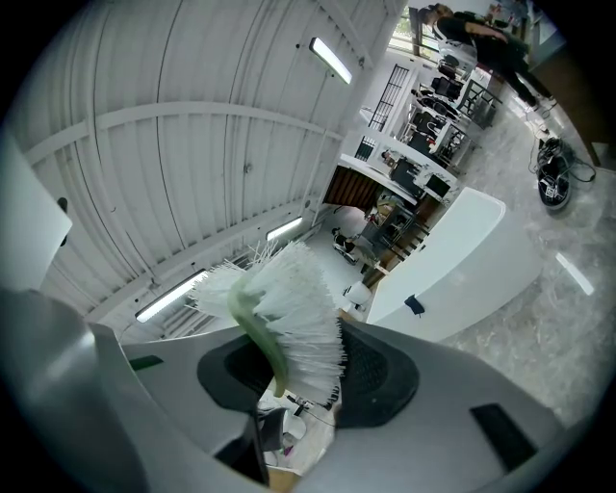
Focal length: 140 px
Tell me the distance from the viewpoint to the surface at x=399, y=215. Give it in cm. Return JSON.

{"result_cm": 305.6}

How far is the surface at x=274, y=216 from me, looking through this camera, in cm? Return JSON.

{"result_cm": 271.7}

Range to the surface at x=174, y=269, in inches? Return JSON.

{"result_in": 55.6}

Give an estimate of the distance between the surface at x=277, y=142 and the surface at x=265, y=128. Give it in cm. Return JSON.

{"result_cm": 34.0}

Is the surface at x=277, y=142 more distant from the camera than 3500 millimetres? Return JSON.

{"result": false}

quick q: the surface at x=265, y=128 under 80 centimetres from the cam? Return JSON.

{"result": false}

